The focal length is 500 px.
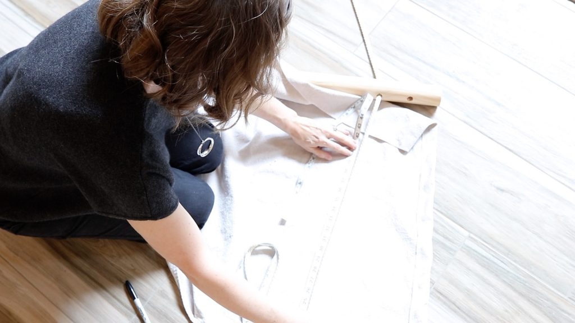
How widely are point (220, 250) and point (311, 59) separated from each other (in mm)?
575

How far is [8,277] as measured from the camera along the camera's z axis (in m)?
1.14

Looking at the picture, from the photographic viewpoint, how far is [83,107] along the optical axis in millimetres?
644

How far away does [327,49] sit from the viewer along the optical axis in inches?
53.9

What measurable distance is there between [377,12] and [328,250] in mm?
699

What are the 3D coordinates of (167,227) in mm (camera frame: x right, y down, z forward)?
(-182, 100, 753)

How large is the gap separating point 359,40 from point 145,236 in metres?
0.86

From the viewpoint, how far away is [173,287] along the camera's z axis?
44.7 inches

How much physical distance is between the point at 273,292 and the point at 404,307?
29 cm

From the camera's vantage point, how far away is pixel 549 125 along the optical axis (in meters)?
1.29

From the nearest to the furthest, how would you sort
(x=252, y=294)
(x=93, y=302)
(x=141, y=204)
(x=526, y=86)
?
(x=141, y=204) → (x=252, y=294) → (x=93, y=302) → (x=526, y=86)

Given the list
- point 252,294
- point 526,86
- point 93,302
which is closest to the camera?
point 252,294

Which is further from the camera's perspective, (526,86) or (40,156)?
(526,86)

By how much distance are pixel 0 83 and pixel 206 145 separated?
0.45 metres

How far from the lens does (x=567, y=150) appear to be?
4.17 feet

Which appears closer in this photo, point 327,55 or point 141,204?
point 141,204

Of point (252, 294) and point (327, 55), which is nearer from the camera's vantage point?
point (252, 294)

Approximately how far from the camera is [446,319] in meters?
1.13

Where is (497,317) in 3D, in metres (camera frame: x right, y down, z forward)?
(0.48, 0.36, 1.14)

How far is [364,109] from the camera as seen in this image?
1.24m

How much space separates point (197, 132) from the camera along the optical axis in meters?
1.02

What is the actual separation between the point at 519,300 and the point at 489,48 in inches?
26.3

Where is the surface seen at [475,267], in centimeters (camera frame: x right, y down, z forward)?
(44, 25, 117)
